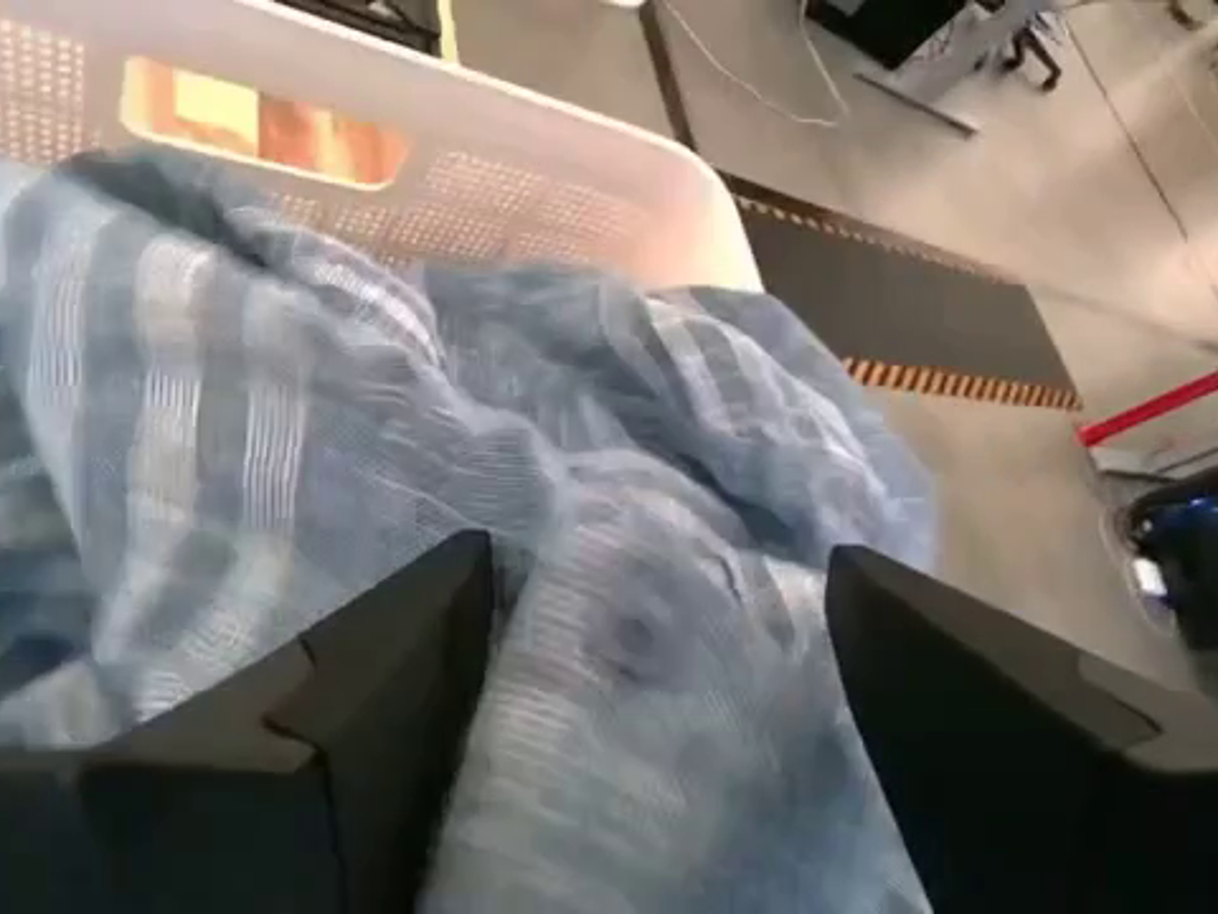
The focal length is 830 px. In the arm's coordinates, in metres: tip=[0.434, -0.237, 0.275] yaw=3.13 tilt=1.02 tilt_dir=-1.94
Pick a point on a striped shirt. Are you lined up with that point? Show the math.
Striped shirt: at (630, 663)
Where the gripper would land if lowered straight down: (652, 599)
Gap right in the image ≈ -0.003 m
Gap up in the image ≈ -0.009 m
Image right, in the arm's axes = (cos(yaw), sin(yaw)) = (cos(3.13), sin(3.13)) = (-1.000, 0.012)
Image up, in the arm's axes = (-sin(yaw), cos(yaw)) = (-0.012, -1.000)
Move = gap right × image right + gap up × image up = -0.003 × (-1.000, 0.012) + (-0.009) × (-0.012, -1.000) = (0.003, 0.009) m
Target = tip + move = (0.434, -0.237) + (0.003, 0.009) = (0.437, -0.228) m
Length of the move = √(0.003² + 0.009²) = 0.009 m
Lined up (within 0.02 m)? 0.009 < 0.02, so yes
